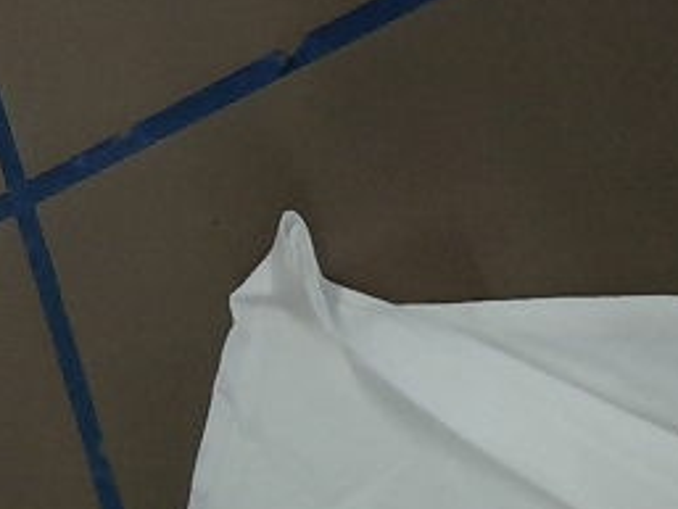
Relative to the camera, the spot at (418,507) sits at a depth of 0.400 m.
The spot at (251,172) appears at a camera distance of 0.432 m.
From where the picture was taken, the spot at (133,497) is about 0.456 m away.
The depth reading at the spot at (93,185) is 0.465 m.
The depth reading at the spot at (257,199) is 0.431 m.
